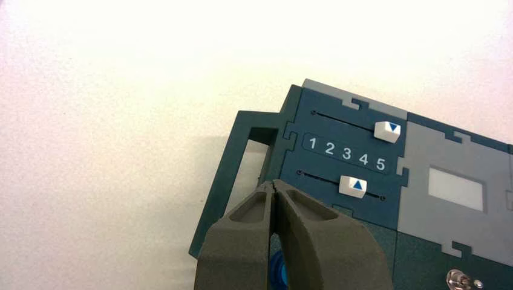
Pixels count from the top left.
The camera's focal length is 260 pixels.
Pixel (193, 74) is 0 centimeters above the table.
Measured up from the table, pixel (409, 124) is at 9 centimeters.
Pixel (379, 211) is 9 centimeters above the table.
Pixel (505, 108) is 0 centimeters above the table.
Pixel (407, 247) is 9 centimeters above the table.
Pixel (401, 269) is 9 centimeters above the table.
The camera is 28 centimeters above the table.
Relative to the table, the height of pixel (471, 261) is 9 centimeters.
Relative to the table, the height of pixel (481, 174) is 9 centimeters.
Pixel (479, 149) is 9 centimeters above the table.
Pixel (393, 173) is 9 centimeters above the table.
